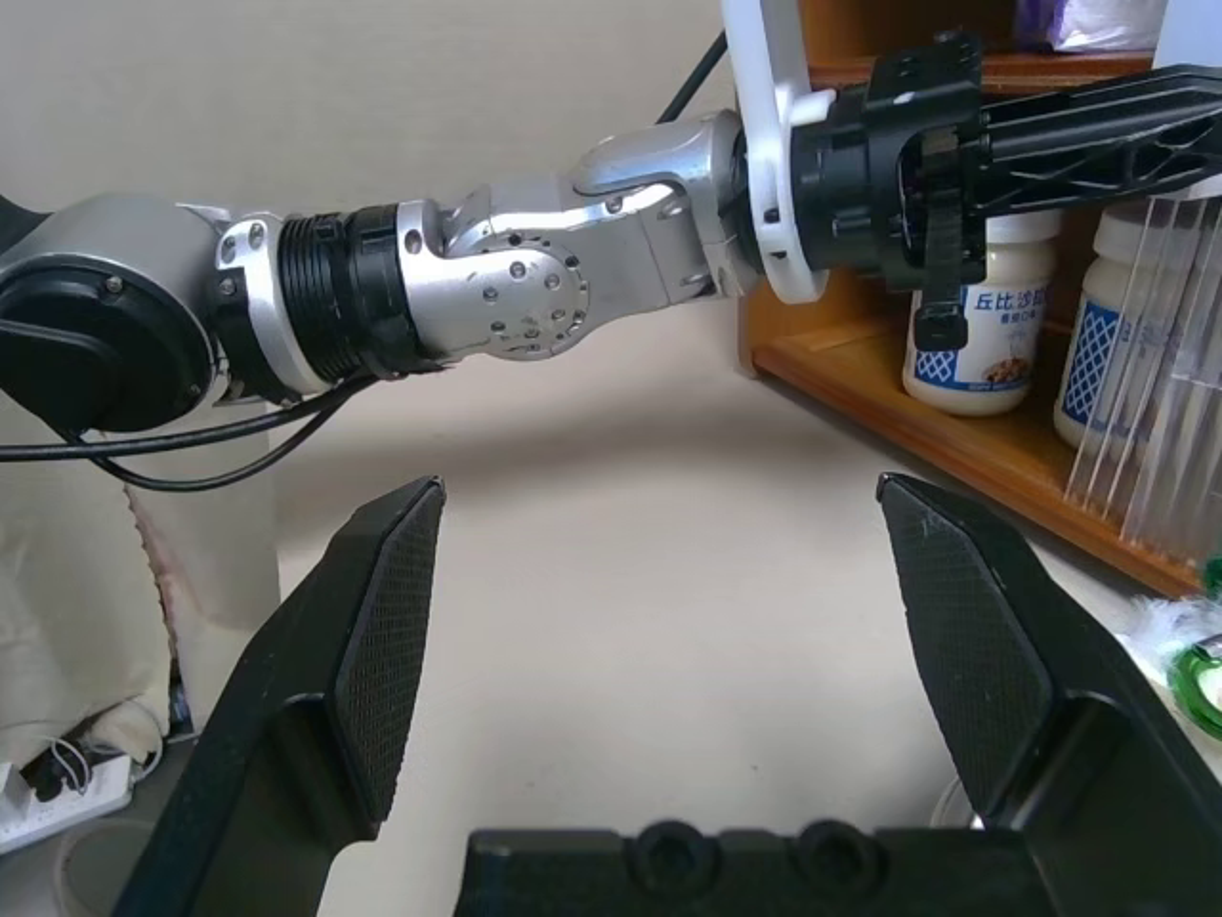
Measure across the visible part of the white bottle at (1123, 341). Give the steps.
True size ~ 7.3 cm
Opposite edges: (1099, 430), (1160, 211)
Size in the image = sqrt((1160 - 1099)**2 + (430 - 211)**2) = 227 px
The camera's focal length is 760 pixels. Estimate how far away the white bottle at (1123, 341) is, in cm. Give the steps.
Depth = focal length * true size / size in the image = 760 * 7.3 / 227 = 24.4 cm
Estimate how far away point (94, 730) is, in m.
1.115
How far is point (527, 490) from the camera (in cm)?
36.4
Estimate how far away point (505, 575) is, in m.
0.309
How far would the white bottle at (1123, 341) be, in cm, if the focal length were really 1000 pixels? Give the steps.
Depth = focal length * true size / size in the image = 1000 * 7.3 / 227 = 32.2 cm
